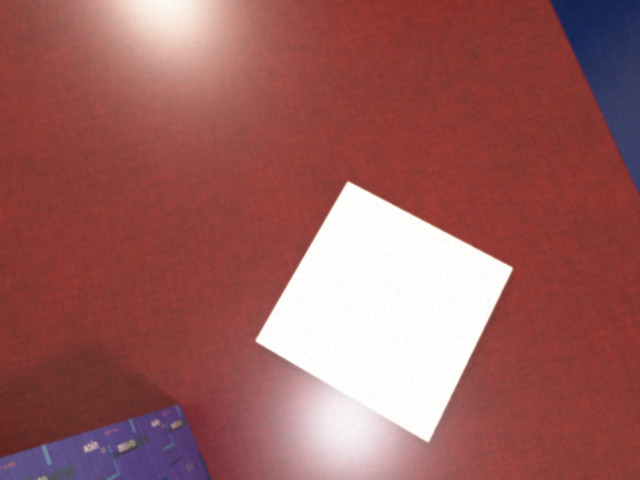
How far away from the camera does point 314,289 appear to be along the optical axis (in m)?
0.25

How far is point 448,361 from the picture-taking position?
0.24 m

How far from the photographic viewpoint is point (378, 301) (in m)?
0.25

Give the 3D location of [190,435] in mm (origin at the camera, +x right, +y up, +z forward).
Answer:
(-60, -91, 237)

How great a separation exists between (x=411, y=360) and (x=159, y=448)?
118mm

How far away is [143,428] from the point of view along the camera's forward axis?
0.19 meters

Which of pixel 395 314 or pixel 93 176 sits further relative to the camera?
pixel 93 176

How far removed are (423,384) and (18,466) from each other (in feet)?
0.57

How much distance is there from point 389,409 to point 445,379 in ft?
0.10

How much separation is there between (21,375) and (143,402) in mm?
62

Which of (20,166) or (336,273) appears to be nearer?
(336,273)

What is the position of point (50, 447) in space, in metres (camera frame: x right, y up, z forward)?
(-0.068, -0.053, 0.129)

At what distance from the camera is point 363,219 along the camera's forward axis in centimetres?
26.0

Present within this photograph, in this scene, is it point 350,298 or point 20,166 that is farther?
point 20,166

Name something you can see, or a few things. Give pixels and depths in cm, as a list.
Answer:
- tile [386, 309]: 25.0 cm

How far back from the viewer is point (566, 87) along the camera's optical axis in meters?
0.28

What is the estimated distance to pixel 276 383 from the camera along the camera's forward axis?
9.71 inches

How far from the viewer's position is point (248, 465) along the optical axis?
23.8cm
